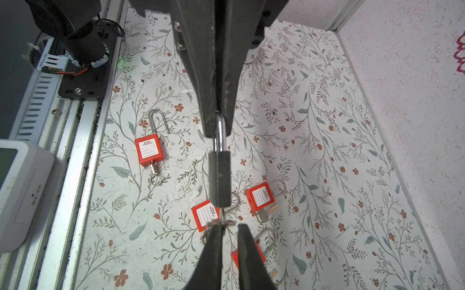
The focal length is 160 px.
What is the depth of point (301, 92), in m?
0.465
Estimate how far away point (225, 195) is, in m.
0.086
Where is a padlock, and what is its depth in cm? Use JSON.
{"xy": [147, 144], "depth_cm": 29.4}
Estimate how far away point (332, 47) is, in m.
0.583
